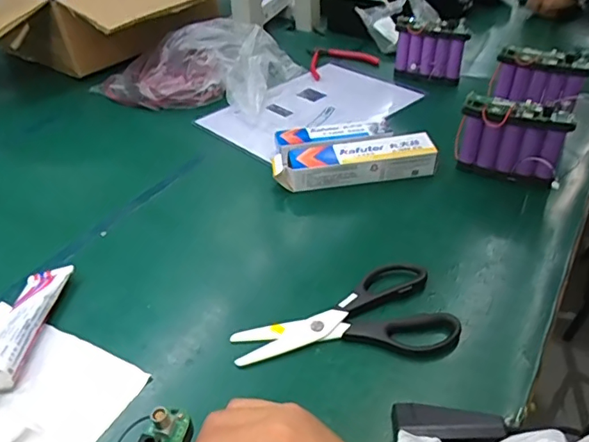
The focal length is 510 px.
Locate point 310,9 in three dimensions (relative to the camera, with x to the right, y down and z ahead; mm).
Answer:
(33, -422, 1019)

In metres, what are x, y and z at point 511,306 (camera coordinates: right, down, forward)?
(0.193, 0.076, 0.453)

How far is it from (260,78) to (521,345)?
1.761ft

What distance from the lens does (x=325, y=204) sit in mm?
589

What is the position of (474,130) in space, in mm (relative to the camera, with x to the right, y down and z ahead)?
(211, -106, 599)

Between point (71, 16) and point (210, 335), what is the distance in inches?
25.25

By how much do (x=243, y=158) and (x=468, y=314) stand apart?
351 mm

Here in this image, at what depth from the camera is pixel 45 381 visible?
41.8 centimetres

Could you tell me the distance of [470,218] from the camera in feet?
1.844

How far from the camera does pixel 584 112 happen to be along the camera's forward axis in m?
0.687

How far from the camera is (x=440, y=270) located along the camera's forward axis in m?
0.491

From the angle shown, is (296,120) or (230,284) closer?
(230,284)

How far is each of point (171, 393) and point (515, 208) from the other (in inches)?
16.24

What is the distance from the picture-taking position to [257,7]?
2.842ft

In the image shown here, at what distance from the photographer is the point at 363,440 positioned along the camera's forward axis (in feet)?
1.187

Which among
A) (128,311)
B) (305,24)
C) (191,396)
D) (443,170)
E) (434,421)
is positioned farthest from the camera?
(305,24)

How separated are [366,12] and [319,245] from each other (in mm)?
584

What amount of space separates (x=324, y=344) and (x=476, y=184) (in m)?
0.295

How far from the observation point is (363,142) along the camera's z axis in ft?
2.049

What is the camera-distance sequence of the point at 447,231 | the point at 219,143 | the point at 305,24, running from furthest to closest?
the point at 305,24 > the point at 219,143 > the point at 447,231

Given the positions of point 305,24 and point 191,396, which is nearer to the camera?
point 191,396

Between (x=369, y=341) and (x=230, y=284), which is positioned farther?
(x=230, y=284)

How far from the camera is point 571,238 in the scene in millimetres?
523
